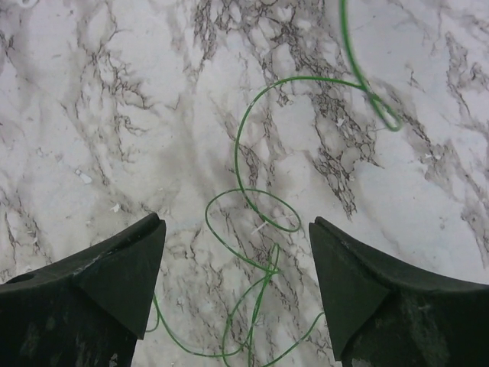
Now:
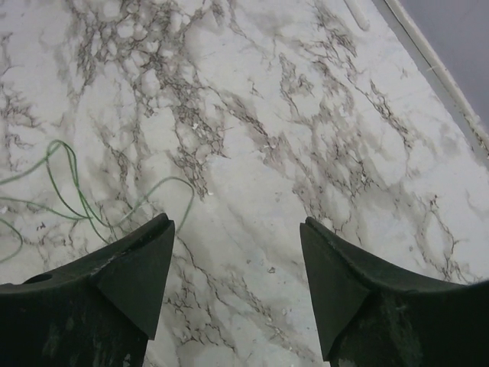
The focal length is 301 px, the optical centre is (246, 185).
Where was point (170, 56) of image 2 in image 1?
[306, 28]
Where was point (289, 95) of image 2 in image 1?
[458, 90]
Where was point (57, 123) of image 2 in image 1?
[173, 105]
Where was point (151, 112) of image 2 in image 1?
[285, 100]
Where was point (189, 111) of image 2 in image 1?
[332, 102]
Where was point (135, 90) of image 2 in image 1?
[265, 70]
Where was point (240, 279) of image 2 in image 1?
hidden
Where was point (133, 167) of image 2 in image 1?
[265, 169]
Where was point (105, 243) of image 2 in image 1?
[232, 260]
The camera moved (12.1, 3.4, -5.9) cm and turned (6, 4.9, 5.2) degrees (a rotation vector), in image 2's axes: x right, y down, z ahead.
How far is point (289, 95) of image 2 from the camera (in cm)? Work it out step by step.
Same point in image 1: (458, 90)
Lens distortion: small
Without the rotation = (458, 90) rotated by (-6, -4.9, -5.2) degrees = (409, 112)
Parallax in x = 409 - 289 = 120 px
Pixels from centre = 409 - 246 = 163 px
Depth = (focal length * move right - pixels from centre * move ahead) / parallax = (301 * 12.1 - 163 * (-5.9)) / 120 = (3642.1 - (-961.7)) / 120 = 4603.8 / 120 = 38.4 cm
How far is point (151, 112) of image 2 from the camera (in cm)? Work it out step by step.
Same point in image 1: (285, 100)
Lens distortion: small
Without the rotation = (285, 100) rotated by (-6, -4.9, -5.2) degrees = (252, 132)
Parallax in x = 252 - 151 = 101 px
Pixels from centre = 252 - 246 = 6 px
Depth = (focal length * move right - pixels from centre * move ahead) / parallax = (301 * 12.1 - 6 * (-5.9)) / 101 = (3642.1 - (-35.4)) / 101 = 3677.5 / 101 = 36.4 cm
